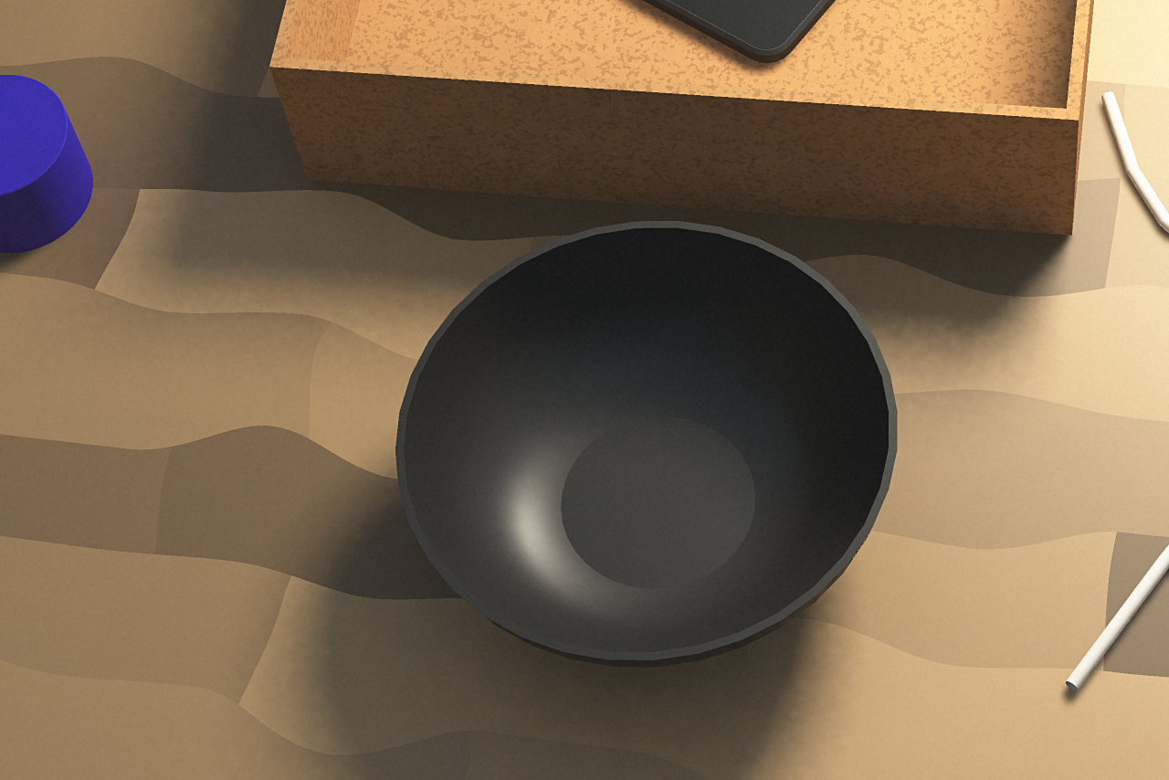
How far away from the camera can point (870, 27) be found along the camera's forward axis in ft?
3.85

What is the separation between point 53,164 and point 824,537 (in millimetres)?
335

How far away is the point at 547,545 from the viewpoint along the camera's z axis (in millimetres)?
1070

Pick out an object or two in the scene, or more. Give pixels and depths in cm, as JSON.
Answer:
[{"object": "bowl", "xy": [647, 443], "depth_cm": 108.8}]

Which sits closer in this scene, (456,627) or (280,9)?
(456,627)

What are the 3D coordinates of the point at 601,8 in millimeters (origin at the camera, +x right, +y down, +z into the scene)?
(7, -154, 1193)

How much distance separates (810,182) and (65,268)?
0.967 feet

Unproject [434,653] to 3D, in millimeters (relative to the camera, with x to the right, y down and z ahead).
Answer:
(-54, 94, 1059)

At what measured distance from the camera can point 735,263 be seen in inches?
42.36

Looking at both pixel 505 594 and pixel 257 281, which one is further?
pixel 257 281

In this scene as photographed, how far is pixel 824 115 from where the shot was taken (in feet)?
3.53

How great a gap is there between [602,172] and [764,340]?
0.330ft

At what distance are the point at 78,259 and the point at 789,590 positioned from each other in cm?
32.4

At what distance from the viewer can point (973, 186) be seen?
3.611 feet

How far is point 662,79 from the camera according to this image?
117.2cm

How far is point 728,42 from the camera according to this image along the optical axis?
117.2cm

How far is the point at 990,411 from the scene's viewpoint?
1084 millimetres

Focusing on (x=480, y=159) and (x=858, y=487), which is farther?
(x=480, y=159)
